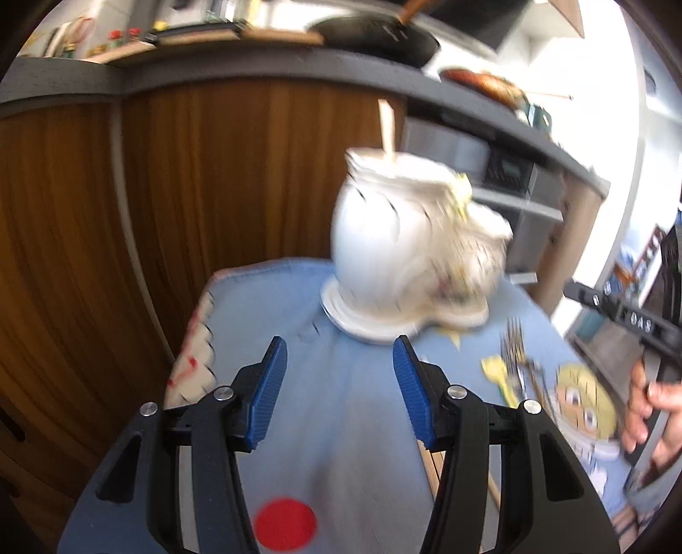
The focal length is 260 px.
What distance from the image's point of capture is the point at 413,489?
4.77 inches

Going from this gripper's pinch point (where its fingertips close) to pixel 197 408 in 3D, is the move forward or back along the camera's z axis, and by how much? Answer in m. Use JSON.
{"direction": "back", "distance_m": 0.066}

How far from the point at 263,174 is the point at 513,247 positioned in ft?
2.143

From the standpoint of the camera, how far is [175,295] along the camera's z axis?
444 millimetres

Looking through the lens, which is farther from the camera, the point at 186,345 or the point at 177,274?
the point at 177,274

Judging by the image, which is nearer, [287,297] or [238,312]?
[238,312]

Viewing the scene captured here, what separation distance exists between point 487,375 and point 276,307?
213mm

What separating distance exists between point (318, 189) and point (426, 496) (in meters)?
0.416

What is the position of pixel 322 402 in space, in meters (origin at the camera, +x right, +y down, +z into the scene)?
(-0.010, 0.088, 0.173)

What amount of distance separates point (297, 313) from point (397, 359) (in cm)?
14.8

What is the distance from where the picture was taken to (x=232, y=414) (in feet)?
0.225

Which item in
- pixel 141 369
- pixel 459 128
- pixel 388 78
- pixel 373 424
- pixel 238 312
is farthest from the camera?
pixel 459 128

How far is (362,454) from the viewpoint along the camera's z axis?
0.470ft

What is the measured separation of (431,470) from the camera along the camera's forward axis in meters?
0.132

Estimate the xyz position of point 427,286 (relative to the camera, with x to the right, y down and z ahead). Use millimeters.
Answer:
(70, 6, 198)

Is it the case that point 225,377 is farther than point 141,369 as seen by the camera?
No

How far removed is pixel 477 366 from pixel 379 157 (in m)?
0.211

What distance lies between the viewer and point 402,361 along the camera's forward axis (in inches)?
4.12

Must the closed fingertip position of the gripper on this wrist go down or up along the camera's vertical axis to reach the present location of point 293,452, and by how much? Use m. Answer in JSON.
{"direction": "down", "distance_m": 0.074}

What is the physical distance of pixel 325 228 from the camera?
1.481ft

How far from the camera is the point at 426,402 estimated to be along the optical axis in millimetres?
74

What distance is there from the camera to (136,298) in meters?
0.382

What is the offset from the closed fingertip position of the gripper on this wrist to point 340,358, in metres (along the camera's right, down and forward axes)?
(0.003, 0.030, 0.081)

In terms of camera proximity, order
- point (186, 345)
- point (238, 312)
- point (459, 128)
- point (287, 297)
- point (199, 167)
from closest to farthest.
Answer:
point (186, 345), point (238, 312), point (287, 297), point (199, 167), point (459, 128)

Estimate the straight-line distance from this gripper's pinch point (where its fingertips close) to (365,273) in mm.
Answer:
75

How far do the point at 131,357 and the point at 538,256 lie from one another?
3.557 ft

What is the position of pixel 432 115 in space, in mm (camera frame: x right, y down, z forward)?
(172, -300, 389)
